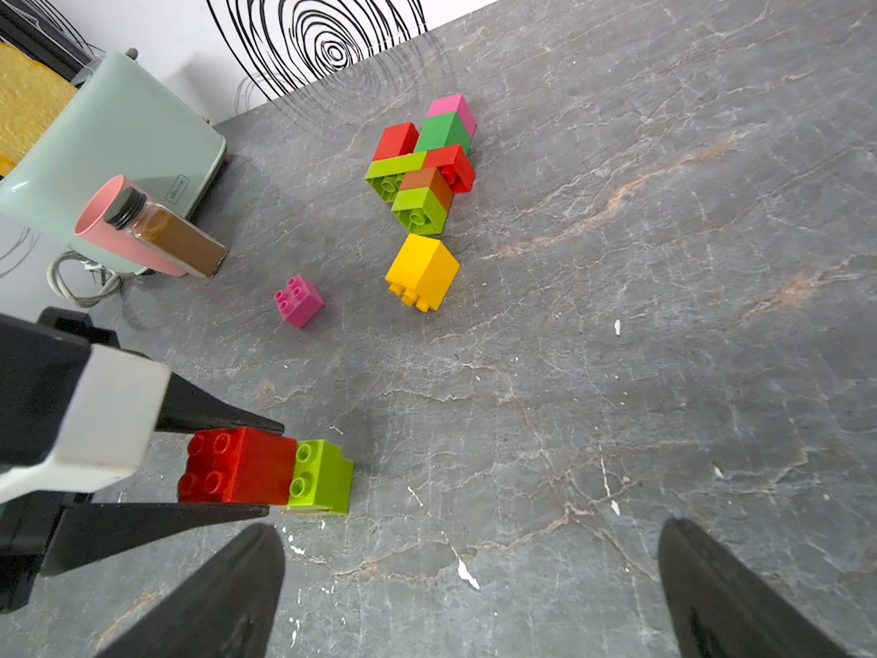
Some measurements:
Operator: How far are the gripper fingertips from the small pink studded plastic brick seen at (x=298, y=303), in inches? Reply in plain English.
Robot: Right now, the small pink studded plastic brick seen at (x=298, y=303) is 11.9 inches from the gripper tips.
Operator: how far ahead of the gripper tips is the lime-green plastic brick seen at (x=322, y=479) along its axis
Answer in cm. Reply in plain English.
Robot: The along-axis distance from the fingertips to the lime-green plastic brick seen at (x=322, y=479) works out to 10.4 centimeters.
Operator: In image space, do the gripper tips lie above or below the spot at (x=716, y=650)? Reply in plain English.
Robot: The gripper tips appear above the spot at (x=716, y=650) in the picture.
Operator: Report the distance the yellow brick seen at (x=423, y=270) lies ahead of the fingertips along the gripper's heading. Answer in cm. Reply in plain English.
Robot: For the fingertips to be even with the yellow brick seen at (x=423, y=270), the arm must advance 20.1 centimeters.
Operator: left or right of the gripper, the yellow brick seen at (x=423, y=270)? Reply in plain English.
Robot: Relative to the end effector, the yellow brick seen at (x=423, y=270) falls on the left.
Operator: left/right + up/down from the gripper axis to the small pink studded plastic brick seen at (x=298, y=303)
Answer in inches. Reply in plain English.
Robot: In the gripper's frame, pointing the fingers straight at the small pink studded plastic brick seen at (x=298, y=303) calls for a shift of 6.0 inches left and 2.5 inches down.
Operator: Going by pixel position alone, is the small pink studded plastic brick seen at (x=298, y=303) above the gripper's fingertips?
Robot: Yes.
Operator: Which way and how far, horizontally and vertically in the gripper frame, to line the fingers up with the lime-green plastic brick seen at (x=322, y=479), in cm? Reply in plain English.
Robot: To center the lime-green plastic brick seen at (x=322, y=479) on the tool axis, the gripper moves 8.6 centimeters left and 9.7 centimeters down.
